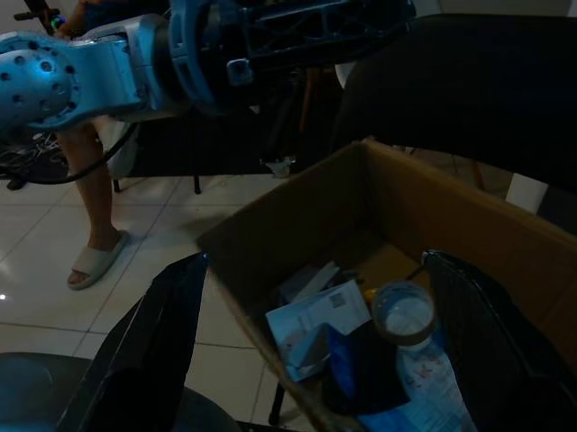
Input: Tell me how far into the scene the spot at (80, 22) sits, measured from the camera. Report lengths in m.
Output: It's 1.111 m away.
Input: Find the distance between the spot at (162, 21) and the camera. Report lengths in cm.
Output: About 19.9 cm.
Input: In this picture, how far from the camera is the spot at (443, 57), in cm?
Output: About 43.1 cm from the camera.
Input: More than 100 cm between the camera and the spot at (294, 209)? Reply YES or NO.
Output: NO
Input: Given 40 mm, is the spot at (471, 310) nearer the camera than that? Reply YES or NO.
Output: NO
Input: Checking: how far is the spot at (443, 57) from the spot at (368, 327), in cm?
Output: Approximately 32.9 cm.
